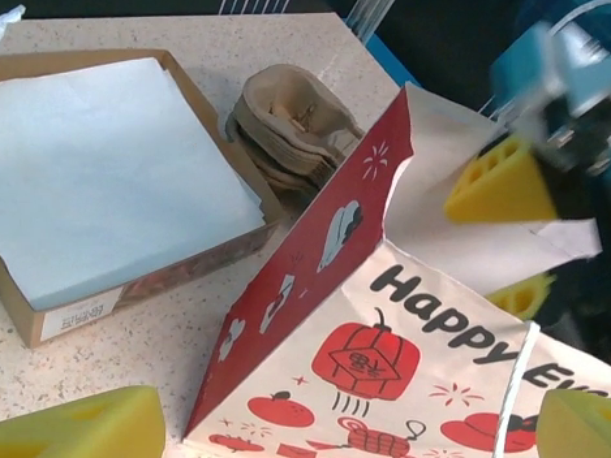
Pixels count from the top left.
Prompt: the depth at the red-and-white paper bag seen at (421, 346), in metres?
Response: Roughly 0.210m from the viewpoint.

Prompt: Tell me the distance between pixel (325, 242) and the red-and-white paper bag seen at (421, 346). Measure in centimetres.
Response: approx 6.8cm

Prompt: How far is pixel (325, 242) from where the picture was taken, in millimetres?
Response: Depth: 245mm.

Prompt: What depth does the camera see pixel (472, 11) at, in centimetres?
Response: Estimated at 72.6cm.

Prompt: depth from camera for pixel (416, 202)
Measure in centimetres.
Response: It's about 29.8cm away.

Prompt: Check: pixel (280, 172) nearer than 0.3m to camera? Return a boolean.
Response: false

